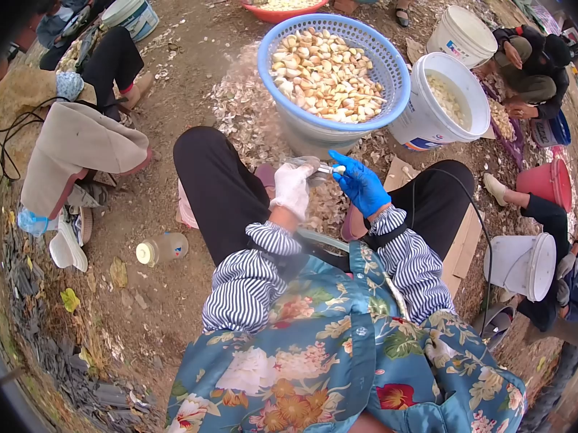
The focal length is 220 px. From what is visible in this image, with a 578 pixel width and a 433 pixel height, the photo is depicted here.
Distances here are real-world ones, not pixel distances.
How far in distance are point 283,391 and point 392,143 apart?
889 millimetres

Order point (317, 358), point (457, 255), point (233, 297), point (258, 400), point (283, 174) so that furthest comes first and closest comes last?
point (457, 255), point (283, 174), point (233, 297), point (317, 358), point (258, 400)

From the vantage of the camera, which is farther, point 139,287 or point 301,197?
point 139,287

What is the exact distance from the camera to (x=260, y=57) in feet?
1.252

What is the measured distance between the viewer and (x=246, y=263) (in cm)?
36.2

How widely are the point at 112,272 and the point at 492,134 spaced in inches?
83.14

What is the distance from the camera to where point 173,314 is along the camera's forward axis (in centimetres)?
81.3

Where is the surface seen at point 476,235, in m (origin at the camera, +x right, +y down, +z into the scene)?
(0.899, 0.086, 0.787)

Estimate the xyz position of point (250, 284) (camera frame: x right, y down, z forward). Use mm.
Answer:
(-62, 108, 344)

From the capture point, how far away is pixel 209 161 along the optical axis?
1.261 feet

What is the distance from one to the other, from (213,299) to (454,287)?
104.7 centimetres

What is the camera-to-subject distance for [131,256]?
0.810m

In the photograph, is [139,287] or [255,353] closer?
[255,353]

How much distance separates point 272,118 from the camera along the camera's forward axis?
784 millimetres

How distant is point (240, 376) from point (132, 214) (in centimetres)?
93.5

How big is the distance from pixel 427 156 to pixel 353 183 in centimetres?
61.2

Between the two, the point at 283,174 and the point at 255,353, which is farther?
the point at 283,174

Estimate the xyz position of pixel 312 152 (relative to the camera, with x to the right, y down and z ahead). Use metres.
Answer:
(0.071, -0.201, 0.675)

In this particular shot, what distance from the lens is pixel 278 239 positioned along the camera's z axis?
14.55 inches

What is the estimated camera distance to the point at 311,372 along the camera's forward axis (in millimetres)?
179

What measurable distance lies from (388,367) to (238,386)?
14.9 cm

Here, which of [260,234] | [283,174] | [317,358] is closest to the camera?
[317,358]

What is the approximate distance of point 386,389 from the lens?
143mm
